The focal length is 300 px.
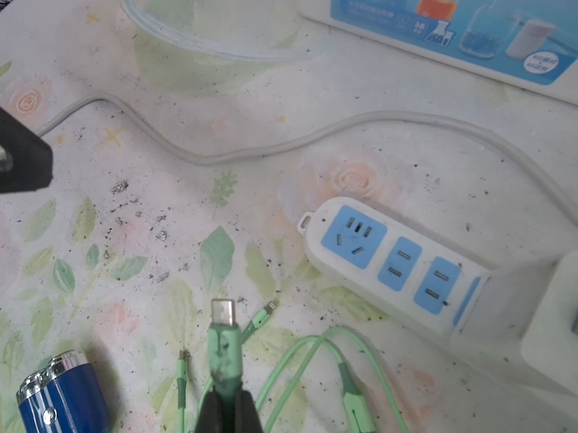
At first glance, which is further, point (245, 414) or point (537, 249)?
point (537, 249)

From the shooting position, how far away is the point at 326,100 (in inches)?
11.76

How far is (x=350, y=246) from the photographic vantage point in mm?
221

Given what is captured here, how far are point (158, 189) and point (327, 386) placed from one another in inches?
8.29

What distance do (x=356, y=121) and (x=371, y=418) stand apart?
21.8 centimetres

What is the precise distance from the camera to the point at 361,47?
31.8cm

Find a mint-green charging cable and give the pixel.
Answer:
[356, 412]

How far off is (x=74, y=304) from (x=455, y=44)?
1.267ft

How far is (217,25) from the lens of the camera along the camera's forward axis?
33.9 cm

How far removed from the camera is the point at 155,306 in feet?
0.764

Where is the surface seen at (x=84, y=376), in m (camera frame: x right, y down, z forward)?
(-0.153, 0.113, 0.195)

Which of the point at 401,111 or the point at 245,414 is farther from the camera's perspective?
the point at 401,111

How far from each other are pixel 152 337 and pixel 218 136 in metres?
0.182

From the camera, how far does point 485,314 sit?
192 millimetres

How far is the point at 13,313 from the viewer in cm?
22.9

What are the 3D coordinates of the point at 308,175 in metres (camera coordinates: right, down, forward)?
(0.014, -0.032, 0.273)

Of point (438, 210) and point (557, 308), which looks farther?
point (438, 210)

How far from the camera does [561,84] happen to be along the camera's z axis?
0.928 ft

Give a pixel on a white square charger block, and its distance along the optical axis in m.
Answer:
(557, 337), 0.157 m
